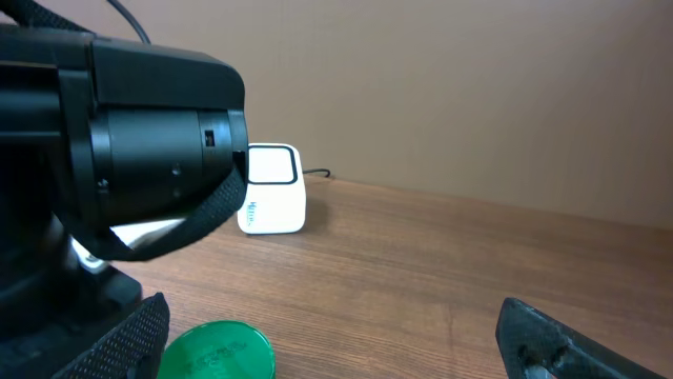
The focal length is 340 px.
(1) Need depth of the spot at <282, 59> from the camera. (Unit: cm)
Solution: about 57.2 centimetres
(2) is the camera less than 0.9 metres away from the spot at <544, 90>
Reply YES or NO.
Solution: YES
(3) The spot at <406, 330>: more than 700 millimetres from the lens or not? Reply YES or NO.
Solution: NO
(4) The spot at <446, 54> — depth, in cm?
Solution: about 52.2 centimetres
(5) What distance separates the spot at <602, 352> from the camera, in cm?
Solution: about 6.4 centimetres
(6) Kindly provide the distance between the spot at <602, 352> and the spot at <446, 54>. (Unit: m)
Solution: about 0.530 metres
